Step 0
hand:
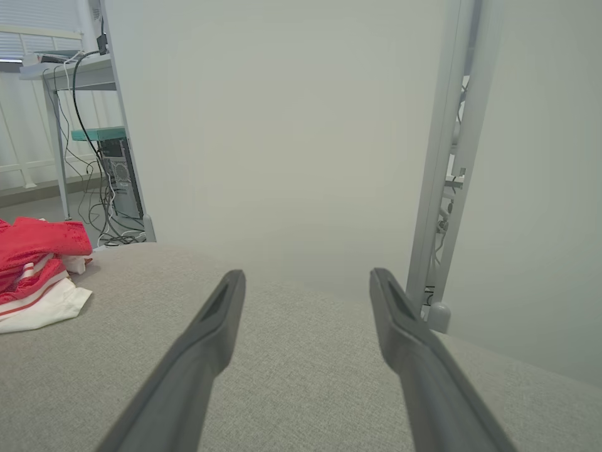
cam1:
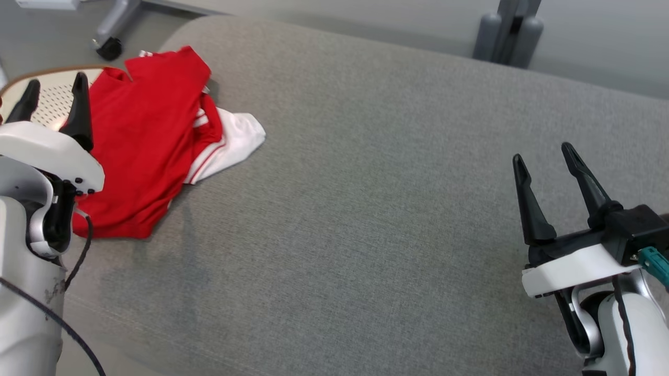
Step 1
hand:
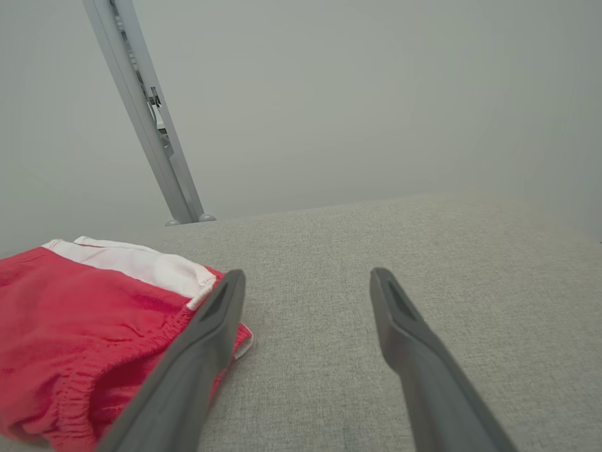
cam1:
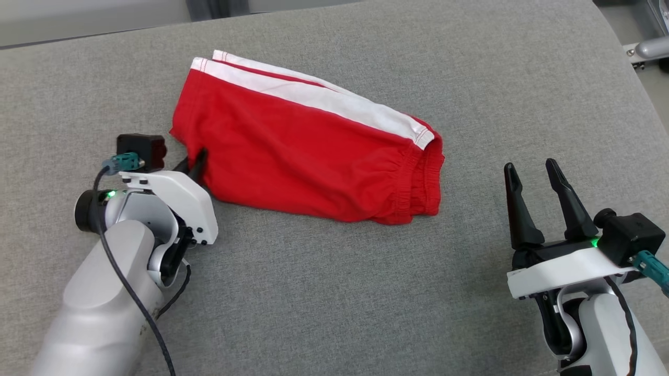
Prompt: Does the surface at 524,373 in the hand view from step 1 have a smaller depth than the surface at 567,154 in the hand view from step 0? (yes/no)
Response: yes

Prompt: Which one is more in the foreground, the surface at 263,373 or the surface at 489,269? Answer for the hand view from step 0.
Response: the surface at 263,373

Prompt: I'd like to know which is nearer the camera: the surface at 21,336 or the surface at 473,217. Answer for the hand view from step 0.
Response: the surface at 21,336

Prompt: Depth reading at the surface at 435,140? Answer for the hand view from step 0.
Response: approx. 51.4 cm

